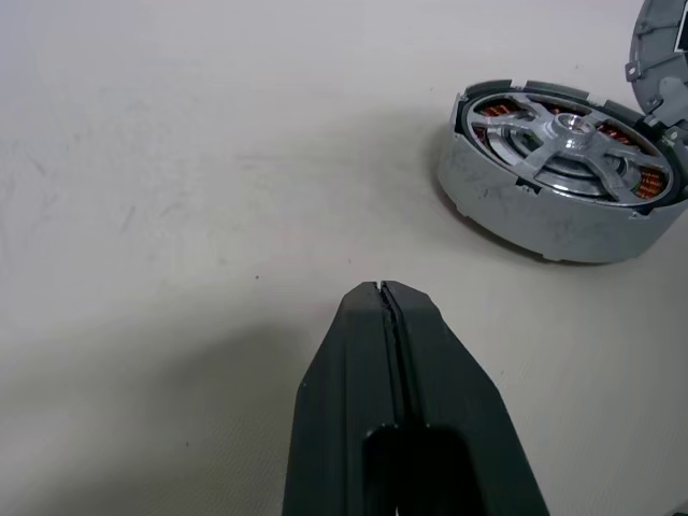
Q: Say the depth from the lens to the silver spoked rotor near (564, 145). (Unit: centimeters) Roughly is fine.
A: 15
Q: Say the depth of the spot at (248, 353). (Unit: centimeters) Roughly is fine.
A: 11
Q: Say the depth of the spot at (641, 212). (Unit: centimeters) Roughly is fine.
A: 14
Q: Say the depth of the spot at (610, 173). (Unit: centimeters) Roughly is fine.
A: 15
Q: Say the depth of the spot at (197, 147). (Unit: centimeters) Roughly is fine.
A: 18
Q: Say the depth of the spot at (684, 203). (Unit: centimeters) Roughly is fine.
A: 14
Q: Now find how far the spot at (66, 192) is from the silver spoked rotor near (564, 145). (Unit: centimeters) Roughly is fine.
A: 18
